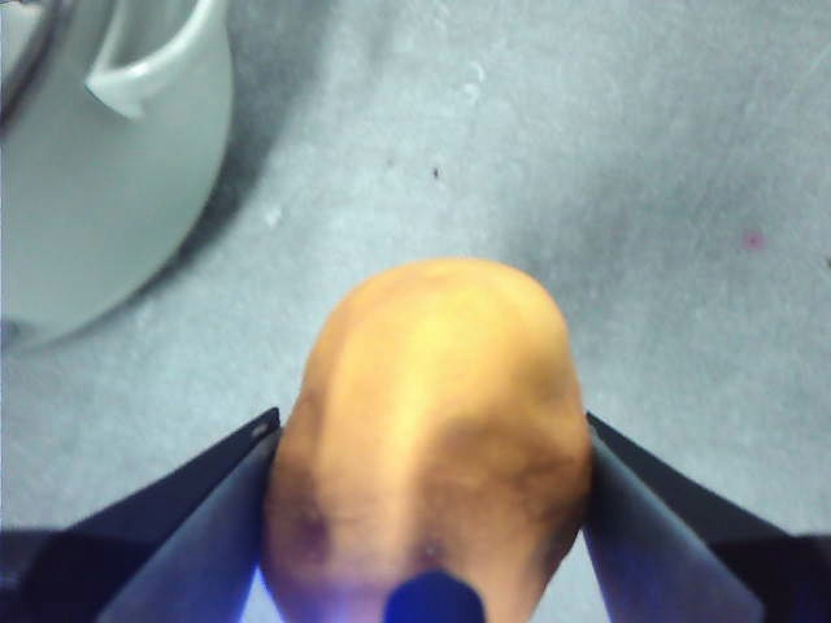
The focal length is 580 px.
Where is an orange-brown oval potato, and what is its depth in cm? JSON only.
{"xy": [434, 451], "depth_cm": 8.7}
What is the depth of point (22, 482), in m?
0.29
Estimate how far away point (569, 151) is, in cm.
30.0
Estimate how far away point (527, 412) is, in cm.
9.6
